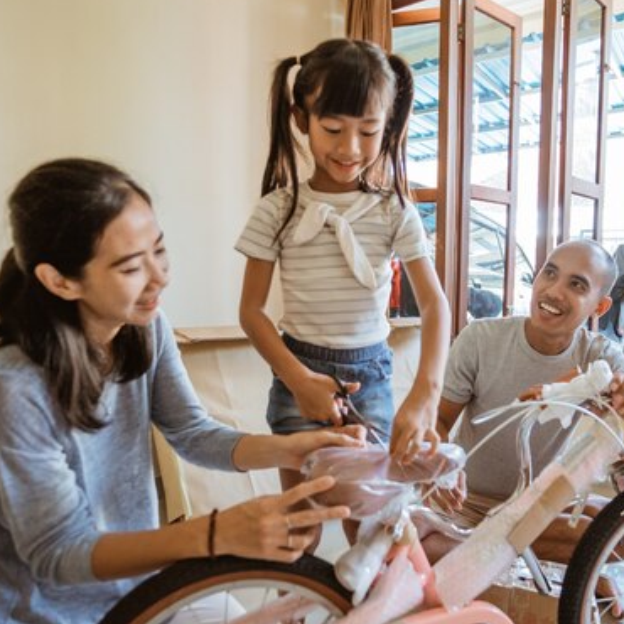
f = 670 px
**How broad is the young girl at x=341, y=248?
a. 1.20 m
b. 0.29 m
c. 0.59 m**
b

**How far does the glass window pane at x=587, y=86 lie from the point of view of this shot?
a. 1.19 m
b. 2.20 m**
b

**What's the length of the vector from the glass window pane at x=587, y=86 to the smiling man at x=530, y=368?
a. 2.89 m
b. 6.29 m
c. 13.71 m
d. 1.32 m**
d

